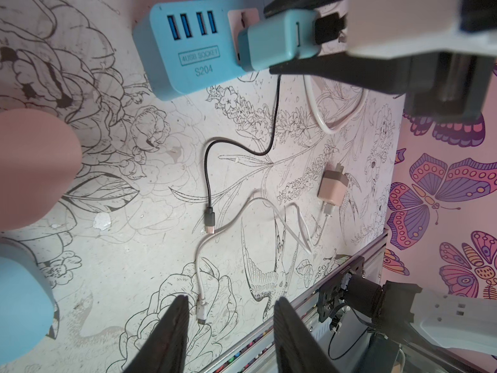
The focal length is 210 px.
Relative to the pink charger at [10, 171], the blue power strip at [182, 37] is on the right in the image.
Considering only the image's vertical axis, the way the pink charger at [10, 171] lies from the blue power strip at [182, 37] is down.
